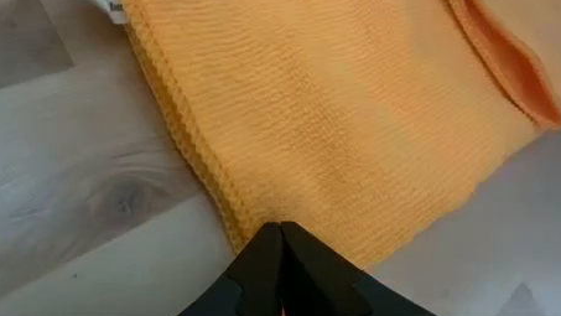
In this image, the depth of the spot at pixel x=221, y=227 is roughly 9.6 cm.
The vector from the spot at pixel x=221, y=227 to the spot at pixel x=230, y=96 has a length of 3.5 cm.
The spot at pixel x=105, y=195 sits 8.3 cm from the camera.
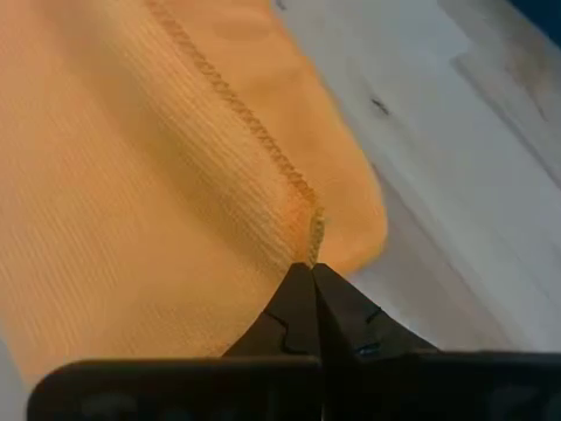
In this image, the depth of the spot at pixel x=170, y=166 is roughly 15.2 cm.
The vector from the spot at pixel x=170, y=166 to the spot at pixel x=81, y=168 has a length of 3.7 cm.
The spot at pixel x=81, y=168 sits 15.3 cm from the camera.
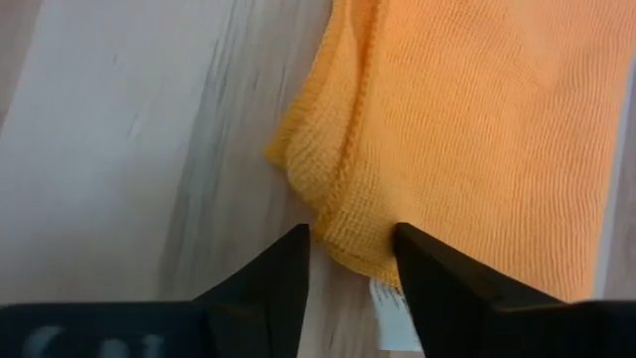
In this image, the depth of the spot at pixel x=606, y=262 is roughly 17.6 cm.
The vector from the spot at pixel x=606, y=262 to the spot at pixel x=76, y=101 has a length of 25.0 cm.
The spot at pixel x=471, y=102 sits 12.8 cm from the camera.
